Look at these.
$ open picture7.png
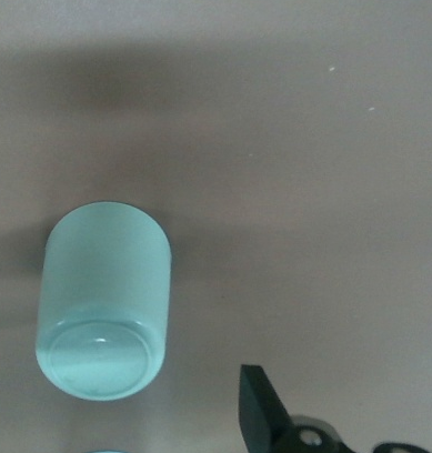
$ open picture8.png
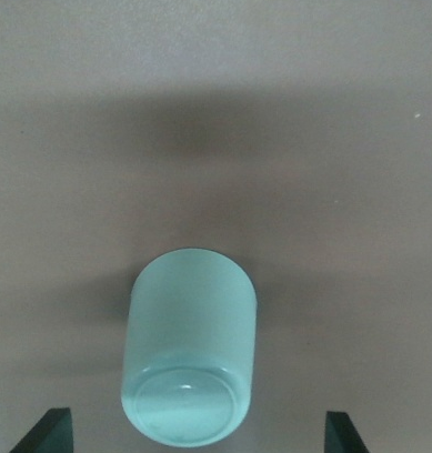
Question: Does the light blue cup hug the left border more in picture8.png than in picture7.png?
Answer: No

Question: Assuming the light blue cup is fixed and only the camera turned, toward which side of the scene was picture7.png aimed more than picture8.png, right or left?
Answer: Right

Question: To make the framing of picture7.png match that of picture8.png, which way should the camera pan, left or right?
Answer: Left

